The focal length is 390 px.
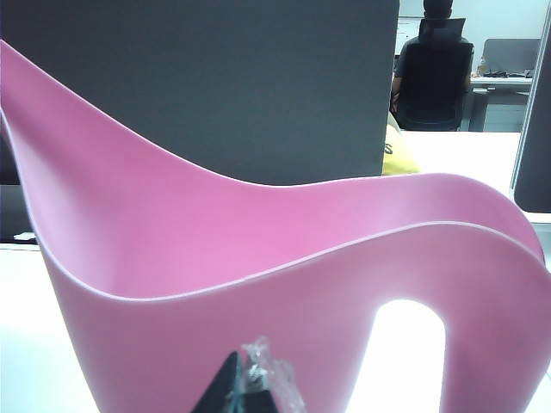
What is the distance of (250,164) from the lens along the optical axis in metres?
0.61

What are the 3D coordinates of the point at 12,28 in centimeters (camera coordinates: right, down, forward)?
(-38.7, -25.5, 56.2)

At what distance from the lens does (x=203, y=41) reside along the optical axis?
0.55 meters

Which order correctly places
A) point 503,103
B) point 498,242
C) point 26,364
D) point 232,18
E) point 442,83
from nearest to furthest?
point 498,242
point 26,364
point 232,18
point 442,83
point 503,103

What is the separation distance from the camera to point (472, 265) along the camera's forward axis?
0.389ft

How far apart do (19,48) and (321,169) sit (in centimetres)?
47.8

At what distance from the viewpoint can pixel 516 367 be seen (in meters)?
0.13

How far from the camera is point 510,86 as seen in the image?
11.685 feet

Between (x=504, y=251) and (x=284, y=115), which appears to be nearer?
(x=504, y=251)

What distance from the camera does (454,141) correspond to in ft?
3.80

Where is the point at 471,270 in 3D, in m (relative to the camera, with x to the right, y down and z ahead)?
(0.058, 0.020, 0.120)

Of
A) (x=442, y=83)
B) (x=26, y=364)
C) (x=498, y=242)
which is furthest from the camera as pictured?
(x=442, y=83)

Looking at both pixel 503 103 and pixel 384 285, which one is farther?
pixel 503 103

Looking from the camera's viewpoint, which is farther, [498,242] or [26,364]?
[26,364]

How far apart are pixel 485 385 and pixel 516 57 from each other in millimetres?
4528

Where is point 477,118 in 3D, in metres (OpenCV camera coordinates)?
(1.897, -0.839, 3.793)

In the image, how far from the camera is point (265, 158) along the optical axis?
60.6cm

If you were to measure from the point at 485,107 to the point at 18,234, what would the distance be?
13.027ft

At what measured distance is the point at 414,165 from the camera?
816mm

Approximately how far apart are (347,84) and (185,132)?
0.822ft

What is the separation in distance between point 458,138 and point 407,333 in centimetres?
97.4

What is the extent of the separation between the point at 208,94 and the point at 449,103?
2.92m

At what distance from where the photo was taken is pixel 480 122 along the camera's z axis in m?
3.76
